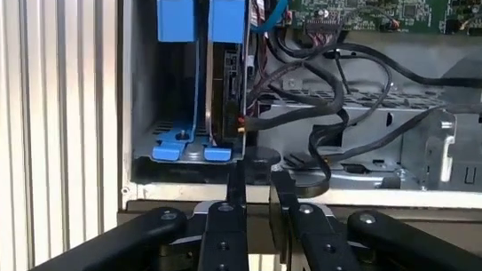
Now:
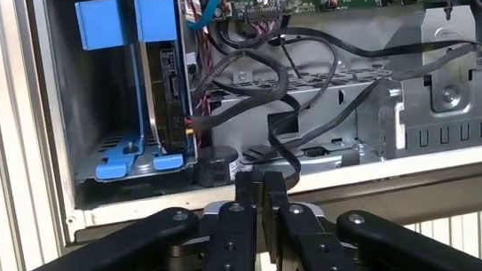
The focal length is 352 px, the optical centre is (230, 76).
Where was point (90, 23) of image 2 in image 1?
[167, 18]
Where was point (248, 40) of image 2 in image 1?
[303, 49]
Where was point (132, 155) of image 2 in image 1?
[184, 142]
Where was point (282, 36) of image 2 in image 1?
[338, 51]
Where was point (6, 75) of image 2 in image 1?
[77, 50]
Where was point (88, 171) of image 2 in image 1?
[143, 149]
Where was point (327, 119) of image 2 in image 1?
[372, 139]
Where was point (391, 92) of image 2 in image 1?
[443, 124]
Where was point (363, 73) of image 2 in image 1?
[415, 99]
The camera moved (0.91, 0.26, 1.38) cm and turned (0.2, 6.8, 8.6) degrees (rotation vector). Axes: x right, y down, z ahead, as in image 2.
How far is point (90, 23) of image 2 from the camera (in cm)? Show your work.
Match in image 1: (167, 18)
Lens distortion: small
With the camera's turn undone = (167, 18) rotated by (-0.2, -6.8, -8.6) degrees = (115, 31)
Disparity in x = 115 - 90 = 25 px
Pixels from centre = 115 - 230 = -115 px
Depth = (focal length * move right - pixels from centre * move ahead) / disparity = (352 * 0.91 - (-115) * 1.38) / 25 = (320.32 - (-158.7)) / 25 = 479.02 / 25 = 19.2 cm
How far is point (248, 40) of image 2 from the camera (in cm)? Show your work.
Match in image 1: (303, 49)
Lens distortion: small
With the camera's turn undone = (303, 49) rotated by (-0.2, -6.8, -8.6) degrees = (256, 43)
Disparity in x = 256 - 248 = 8 px, too small to triangulate
Estimated depth: about 33.0 cm
